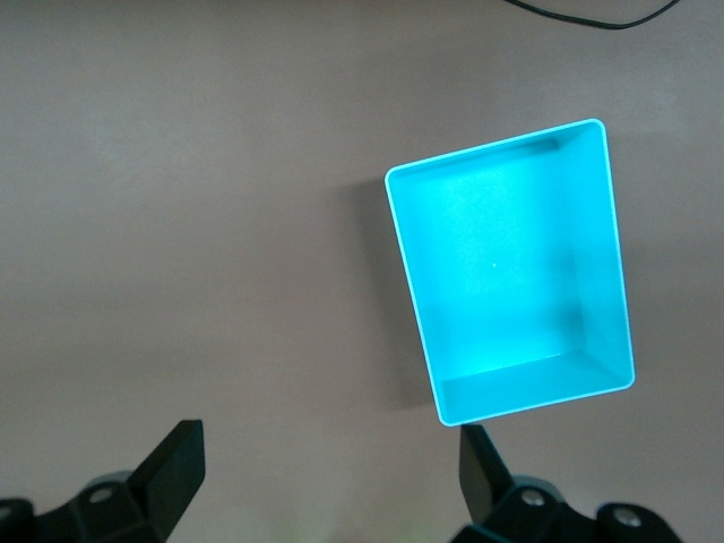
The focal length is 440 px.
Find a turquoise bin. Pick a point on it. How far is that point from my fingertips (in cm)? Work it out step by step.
Where the fingertips would meet: pixel (335, 432), depth ≈ 16.4 cm
Turquoise bin: pixel (498, 272), depth ≈ 59.4 cm
Forward = object depth − fingertip depth = 59.4 − 16.4 = 43.0 cm
Right of the fingertips ≈ 19.2 cm
Down from the fingertips ≈ -6.1 cm
Total distance = √(forward² + right² + down²) = √(43.0² + 19.2² + (-6.1)²) = 47.5 cm
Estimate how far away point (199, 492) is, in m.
0.677
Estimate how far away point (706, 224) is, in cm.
57.7
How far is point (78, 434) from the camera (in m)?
0.660
